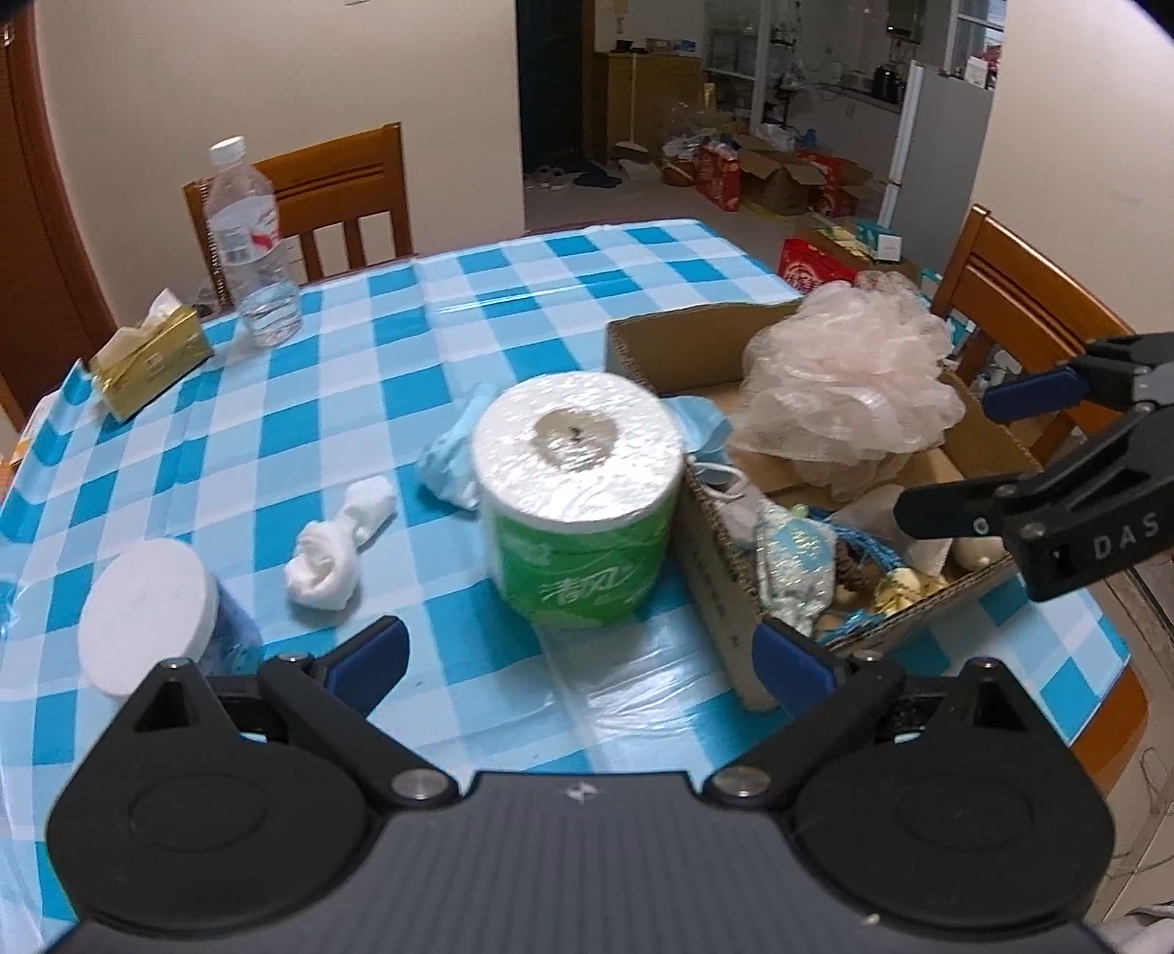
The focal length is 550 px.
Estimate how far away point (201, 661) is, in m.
0.218
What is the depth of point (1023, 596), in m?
0.301
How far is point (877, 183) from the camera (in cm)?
320.3
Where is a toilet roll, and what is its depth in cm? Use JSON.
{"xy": [577, 459], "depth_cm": 24.5}
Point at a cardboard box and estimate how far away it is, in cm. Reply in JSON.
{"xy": [776, 180], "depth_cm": 265.2}
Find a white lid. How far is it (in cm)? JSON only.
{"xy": [152, 607], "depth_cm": 21.7}
